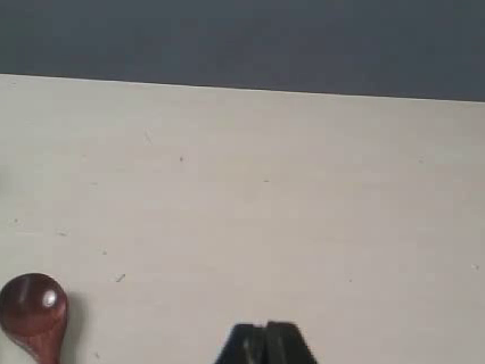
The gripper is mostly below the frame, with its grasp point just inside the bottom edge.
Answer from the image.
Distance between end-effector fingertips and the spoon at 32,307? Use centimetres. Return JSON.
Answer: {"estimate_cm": 26.7}
